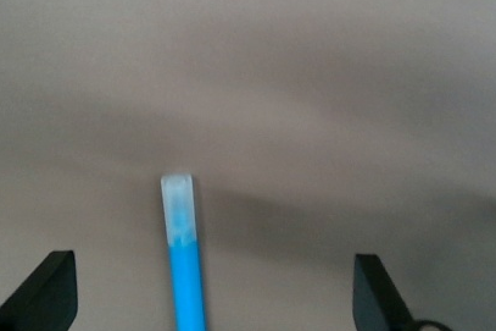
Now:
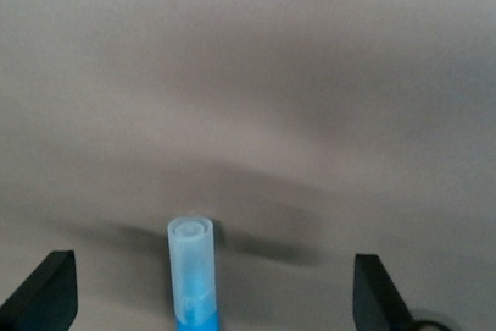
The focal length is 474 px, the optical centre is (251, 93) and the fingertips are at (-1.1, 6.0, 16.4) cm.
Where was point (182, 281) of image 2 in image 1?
[171, 216]
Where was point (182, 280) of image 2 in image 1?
[171, 216]
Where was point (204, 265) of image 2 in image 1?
[187, 206]
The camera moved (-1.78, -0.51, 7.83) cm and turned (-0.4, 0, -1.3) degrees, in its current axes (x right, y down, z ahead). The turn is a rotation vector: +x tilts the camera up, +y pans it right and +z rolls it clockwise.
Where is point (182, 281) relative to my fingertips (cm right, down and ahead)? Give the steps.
Match in image 1: (171, 216)
Lens distortion: small
Without the rotation = (171, 216) rotated by (0.4, 0, 1.3) degrees = (168, 211)
Shift in y = 211 - 281 = -70 px
Pixels from centre = 211 - 93 = 118 px
Depth = (focal length * move down - pixels from centre * move ahead) / shift = (474 * (-0.51) - 118 * 7.83) / (-70) = (-241.74 - 923.94) / (-70) = -1165.68 / (-70) = 16.7 cm
Right of the camera = (x - centre x) * depth / focal length = (182 - 251) * 16.7 / 474 = -2.4 cm
Down from the camera = (y - centre y) * depth / focal length = (281 - 93) * 16.7 / 474 = 6.6 cm
From the fingertips = (right, down, depth) - fingertips = (-2.4, 6.6, 16.7) - (-1.1, 6.0, 16.4) = (-1.3, 0.6, 0.3) cm
Between the fingers? yes
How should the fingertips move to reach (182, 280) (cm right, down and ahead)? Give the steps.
Match in image 1: (171, 216)
Lens distortion: small
Without the rotation = (171, 216) rotated by (0.4, 0, 1.3) degrees = (168, 211)
Shift in y = 211 - 280 = -69 px
Pixels from centre = 211 - 93 = 118 px
Depth = (focal length * move down - pixels from centre * move ahead) / shift = (474 * (-0.51) - 118 * 7.83) / (-69) = (-241.74 - 923.94) / (-69) = -1165.68 / (-69) = 16.9 cm
Right of the camera = (x - centre x) * depth / focal length = (182 - 251) * 16.9 / 474 = -2.5 cm
Down from the camera = (y - centre y) * depth / focal length = (280 - 93) * 16.9 / 474 = 6.7 cm
From the fingertips = (right, down, depth) - fingertips = (-2.5, 6.7, 16.9) - (-1.1, 6.0, 16.4) = (-1.4, 0.7, 0.5) cm
Between the fingers? maybe
